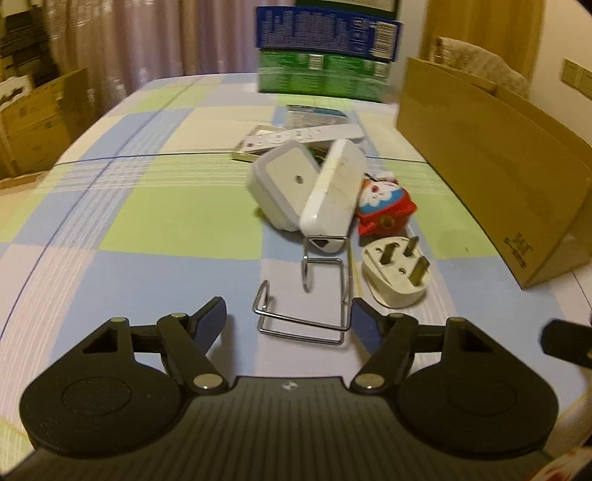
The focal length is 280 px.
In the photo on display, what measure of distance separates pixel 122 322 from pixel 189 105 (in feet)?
1.559

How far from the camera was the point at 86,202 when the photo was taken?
0.247 m

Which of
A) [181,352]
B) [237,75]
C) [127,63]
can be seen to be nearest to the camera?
[181,352]

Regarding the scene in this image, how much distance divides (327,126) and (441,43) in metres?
0.571

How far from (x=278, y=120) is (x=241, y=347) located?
34.7 cm

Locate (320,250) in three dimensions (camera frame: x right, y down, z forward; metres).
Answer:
(0.024, 0.012, 0.214)

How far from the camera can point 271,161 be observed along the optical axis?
207 millimetres

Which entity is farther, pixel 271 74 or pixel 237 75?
pixel 237 75

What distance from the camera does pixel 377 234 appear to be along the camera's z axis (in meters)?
0.216

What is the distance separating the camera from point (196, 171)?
0.292m

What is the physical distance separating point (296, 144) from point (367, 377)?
203 millimetres

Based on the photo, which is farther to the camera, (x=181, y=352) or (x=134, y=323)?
(x=134, y=323)

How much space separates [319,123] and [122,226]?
0.862 feet

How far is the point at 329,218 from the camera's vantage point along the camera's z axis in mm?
202

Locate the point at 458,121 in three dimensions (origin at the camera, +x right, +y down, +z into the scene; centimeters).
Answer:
(19.5, -13.2, 25.7)

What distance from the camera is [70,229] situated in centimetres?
21.5

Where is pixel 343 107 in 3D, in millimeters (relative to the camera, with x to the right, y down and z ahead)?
(99, -235, 465)

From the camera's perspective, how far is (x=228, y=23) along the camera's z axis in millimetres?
1096

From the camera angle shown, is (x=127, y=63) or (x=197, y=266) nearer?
(x=197, y=266)

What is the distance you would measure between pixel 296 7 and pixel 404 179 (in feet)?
1.225

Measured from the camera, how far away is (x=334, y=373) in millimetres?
145

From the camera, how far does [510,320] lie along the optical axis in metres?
0.166

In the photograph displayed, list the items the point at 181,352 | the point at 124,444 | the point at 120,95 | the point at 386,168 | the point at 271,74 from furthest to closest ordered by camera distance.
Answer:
the point at 120,95 → the point at 271,74 → the point at 386,168 → the point at 181,352 → the point at 124,444
